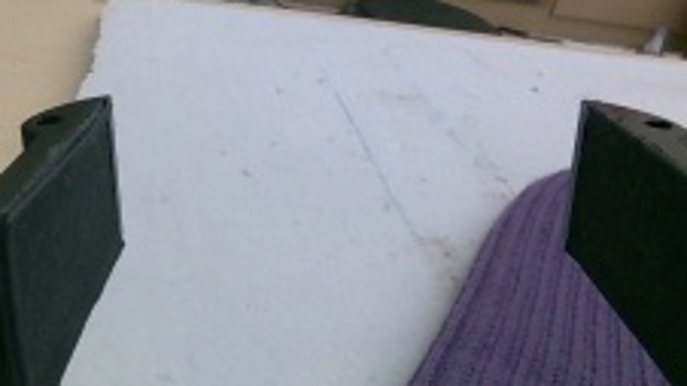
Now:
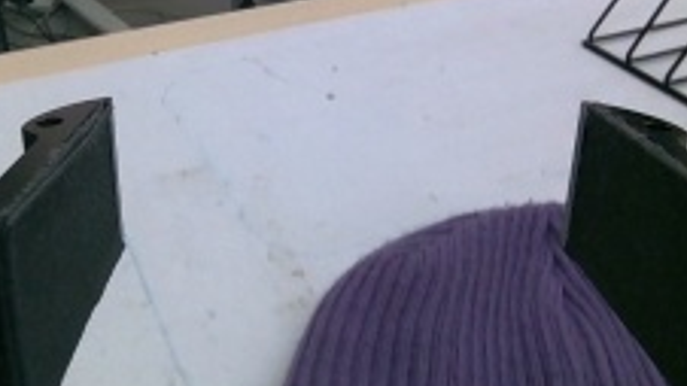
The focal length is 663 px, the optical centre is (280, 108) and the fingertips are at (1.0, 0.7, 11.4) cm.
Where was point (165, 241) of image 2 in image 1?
[386, 130]
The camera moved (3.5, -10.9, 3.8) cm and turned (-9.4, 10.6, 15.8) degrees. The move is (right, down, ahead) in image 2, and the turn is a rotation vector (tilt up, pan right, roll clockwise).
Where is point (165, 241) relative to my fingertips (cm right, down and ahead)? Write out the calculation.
In image 1: (386, 130)
Lens distortion: small
With the camera's turn undone = (386, 130) rotated by (9.4, -10.6, -15.8) degrees = (251, 9)
Disparity in y = 9 - 241 = -232 px
Pixels from centre = 9 - 108 = -99 px
Depth = (focal length * move down - pixels from centre * move ahead) / disparity = (663 * (-10.9) - (-99) * 3.8) / (-232) = (-7226.7 - (-376.2)) / (-232) = -6850.5 / (-232) = 29.5 cm
Right of the camera = (x - centre x) * depth / focal length = (165 - 280) * 29.5 / 663 = -5.1 cm
Down from the camera = (y - centre y) * depth / focal length = (241 - 108) * 29.5 / 663 = 5.9 cm
Offset = (right, down, depth) - fingertips = (-5.1, 5.9, 29.5) - (1.0, 0.7, 11.4) = (-6.1, 5.2, 18.1) cm
Would the fingertips close on that exact spot? no
